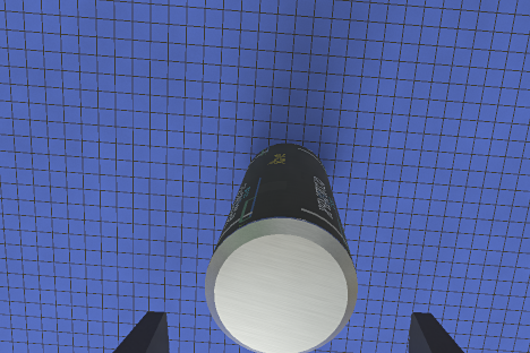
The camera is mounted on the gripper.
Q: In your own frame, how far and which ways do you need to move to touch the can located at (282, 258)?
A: It's 0.2 cm left, 1.2 cm up and 2.1 cm forward.
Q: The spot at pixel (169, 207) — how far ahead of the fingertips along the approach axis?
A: Approx. 15.4 cm.
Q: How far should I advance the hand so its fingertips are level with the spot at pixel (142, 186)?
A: Still 15.4 cm.
